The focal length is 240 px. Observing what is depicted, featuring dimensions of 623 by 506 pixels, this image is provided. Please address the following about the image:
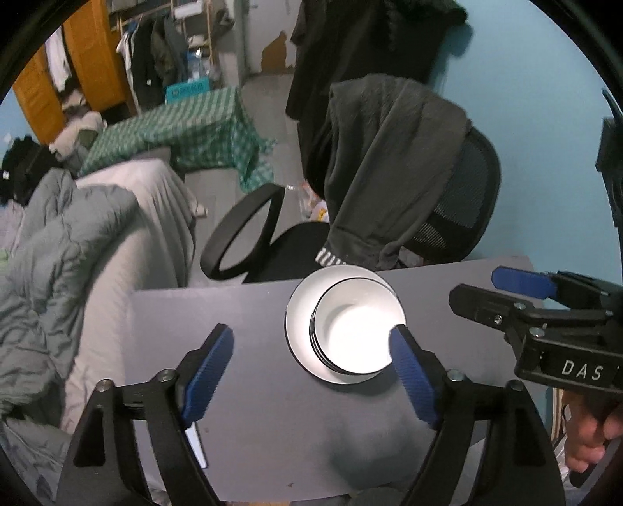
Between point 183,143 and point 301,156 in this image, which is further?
point 301,156

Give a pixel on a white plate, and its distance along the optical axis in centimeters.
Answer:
(298,319), 31.6 centimeters

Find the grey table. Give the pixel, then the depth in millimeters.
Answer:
(233, 311), 352 millimeters

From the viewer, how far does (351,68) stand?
25.06 inches

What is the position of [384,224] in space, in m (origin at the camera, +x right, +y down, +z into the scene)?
(0.177, -0.091, 0.554)

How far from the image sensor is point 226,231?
0.477m

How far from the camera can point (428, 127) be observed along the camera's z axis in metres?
0.358

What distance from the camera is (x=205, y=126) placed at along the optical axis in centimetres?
105.9

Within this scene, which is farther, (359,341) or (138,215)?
(138,215)

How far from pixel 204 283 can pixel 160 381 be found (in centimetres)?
106.6

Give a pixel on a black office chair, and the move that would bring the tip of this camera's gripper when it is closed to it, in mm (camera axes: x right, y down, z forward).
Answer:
(460,218), offset (327, -130, 314)

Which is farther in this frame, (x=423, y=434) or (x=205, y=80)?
(x=205, y=80)

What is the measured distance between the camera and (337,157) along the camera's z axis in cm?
47.4

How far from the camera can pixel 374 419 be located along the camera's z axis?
29.5cm

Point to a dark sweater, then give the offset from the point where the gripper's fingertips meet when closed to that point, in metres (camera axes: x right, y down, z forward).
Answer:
(389, 163), offset (0.163, -0.237, 0.313)

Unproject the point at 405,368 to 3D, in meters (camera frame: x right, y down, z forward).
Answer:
(0.043, 0.048, 0.095)

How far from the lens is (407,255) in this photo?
2.189 ft

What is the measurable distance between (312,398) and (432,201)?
0.443 metres

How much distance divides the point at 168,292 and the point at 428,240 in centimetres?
58.3

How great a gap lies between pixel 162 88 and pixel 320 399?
202.5 cm

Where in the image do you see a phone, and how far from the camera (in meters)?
(196,443), 0.252 meters

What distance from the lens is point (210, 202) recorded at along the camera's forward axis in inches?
48.46
